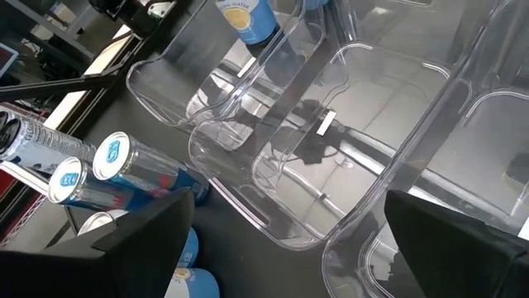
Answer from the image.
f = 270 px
Give me the depth of the silver-topped soda can at (131, 165). [cm]
27.0 centimeters
To grab the silver-topped soda can at (131, 165), do I steer left or right?
left
